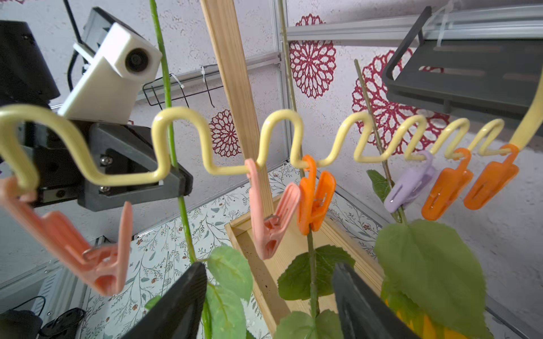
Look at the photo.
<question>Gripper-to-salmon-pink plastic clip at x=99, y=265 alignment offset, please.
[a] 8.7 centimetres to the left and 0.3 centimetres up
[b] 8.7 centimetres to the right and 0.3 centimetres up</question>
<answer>[a] 8.7 centimetres to the left and 0.3 centimetres up</answer>
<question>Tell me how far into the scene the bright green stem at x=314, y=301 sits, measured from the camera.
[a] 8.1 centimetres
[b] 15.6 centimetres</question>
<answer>[b] 15.6 centimetres</answer>
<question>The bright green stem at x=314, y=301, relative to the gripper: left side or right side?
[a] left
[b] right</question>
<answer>[b] right</answer>
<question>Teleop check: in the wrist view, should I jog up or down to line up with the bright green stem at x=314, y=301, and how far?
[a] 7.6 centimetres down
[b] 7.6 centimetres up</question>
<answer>[a] 7.6 centimetres down</answer>
